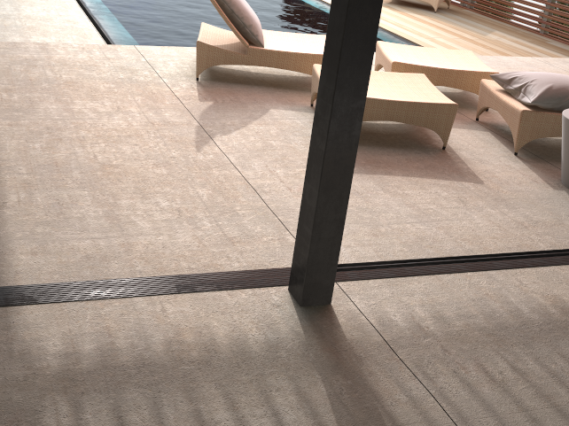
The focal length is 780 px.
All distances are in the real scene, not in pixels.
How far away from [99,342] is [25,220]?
96 centimetres

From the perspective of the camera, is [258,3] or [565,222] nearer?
[565,222]

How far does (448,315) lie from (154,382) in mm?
1172

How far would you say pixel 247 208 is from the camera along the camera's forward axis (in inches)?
144

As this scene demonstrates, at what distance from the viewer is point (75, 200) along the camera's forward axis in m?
3.49

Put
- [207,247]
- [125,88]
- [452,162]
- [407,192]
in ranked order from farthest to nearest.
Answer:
[125,88] > [452,162] > [407,192] > [207,247]

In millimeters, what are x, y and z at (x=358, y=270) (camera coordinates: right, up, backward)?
(294, -227, -3219)

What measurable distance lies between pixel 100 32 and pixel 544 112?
4.95 meters

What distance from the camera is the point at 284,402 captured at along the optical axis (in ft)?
7.89

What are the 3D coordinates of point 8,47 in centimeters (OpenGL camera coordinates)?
(-211, 126, -576)

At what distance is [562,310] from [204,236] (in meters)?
1.44

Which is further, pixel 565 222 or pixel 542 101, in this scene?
pixel 542 101

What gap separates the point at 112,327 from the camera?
2.61m

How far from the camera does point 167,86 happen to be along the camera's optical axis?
534 centimetres

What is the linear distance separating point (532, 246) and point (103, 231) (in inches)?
76.5

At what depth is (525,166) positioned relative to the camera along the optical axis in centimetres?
475

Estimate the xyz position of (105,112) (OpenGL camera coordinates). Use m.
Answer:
(-1.09, 0.61, -4.66)

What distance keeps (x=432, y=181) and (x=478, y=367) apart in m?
1.75

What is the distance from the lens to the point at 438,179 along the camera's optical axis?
4.36 meters

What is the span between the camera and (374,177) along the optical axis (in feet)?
14.0

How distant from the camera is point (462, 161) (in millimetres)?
4686

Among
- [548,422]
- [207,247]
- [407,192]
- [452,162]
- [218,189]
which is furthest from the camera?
[452,162]

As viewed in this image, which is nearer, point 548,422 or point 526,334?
point 548,422
